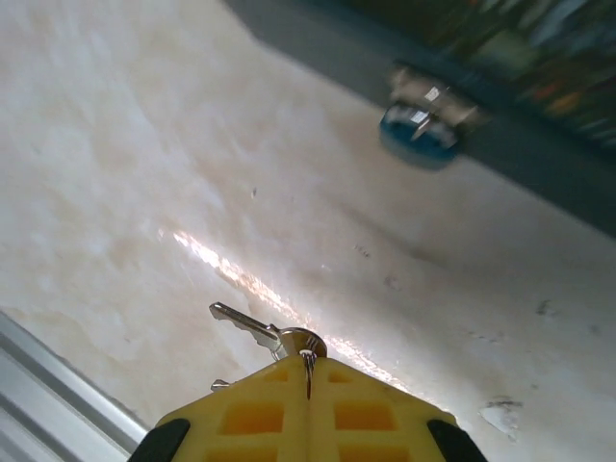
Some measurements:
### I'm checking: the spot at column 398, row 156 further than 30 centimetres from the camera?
no

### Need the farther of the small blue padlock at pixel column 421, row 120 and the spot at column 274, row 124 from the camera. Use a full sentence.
Of the pair the small blue padlock at pixel column 421, row 120 and the spot at column 274, row 124, the one farther out is the spot at column 274, row 124.

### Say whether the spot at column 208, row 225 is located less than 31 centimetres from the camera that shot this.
yes

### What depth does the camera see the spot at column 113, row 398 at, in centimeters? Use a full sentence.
The spot at column 113, row 398 sits 18.1 centimetres from the camera.

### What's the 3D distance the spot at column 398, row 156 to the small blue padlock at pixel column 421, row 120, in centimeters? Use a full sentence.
The real-world distance between the spot at column 398, row 156 and the small blue padlock at pixel column 421, row 120 is approximately 1.6 centimetres.

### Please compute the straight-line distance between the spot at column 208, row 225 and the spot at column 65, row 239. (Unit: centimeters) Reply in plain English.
Straight-line distance, the spot at column 208, row 225 to the spot at column 65, row 239: 7.5 centimetres.

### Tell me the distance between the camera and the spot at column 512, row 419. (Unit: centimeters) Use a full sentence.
The spot at column 512, row 419 is at a depth of 14.0 centimetres.

